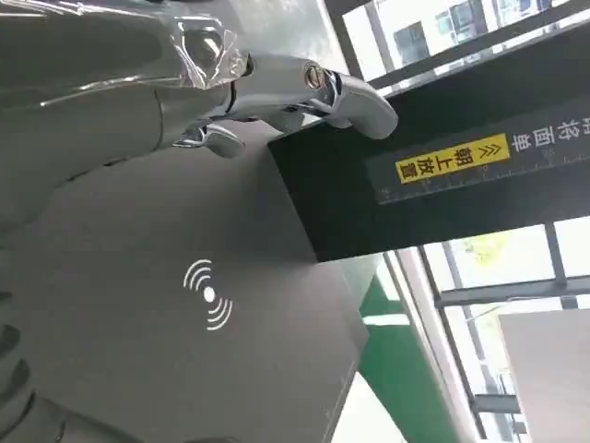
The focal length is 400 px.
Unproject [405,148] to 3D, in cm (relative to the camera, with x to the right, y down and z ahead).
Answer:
(10.1, -6.7, 36.2)

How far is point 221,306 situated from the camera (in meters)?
0.318

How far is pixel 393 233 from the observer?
40.6 cm

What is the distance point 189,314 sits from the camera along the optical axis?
28.6 centimetres

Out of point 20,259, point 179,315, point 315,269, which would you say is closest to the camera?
point 20,259

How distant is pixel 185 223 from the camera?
12.09 inches

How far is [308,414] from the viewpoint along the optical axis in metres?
0.379

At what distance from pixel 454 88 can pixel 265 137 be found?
195 mm

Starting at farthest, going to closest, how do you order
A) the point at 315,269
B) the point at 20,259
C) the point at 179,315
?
the point at 315,269 > the point at 179,315 > the point at 20,259

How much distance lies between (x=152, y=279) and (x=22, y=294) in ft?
0.277

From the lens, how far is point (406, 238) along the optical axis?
1.319ft

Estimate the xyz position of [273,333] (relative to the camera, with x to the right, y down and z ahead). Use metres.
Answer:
(-0.020, 0.104, 0.366)

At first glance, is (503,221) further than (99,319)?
Yes

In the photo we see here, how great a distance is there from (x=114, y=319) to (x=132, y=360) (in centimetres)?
2.7

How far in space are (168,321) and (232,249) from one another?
0.094 metres

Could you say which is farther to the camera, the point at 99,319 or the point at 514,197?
the point at 514,197

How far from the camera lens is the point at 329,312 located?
18.17 inches

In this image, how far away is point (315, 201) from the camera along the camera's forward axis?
427 mm

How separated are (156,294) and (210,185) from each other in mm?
112

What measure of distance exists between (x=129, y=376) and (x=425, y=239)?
11.33 inches

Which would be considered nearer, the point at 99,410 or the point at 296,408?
the point at 99,410

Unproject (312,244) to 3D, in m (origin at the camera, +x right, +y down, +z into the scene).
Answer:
(0.020, 0.026, 0.455)

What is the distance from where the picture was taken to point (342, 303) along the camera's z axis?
1.619 ft
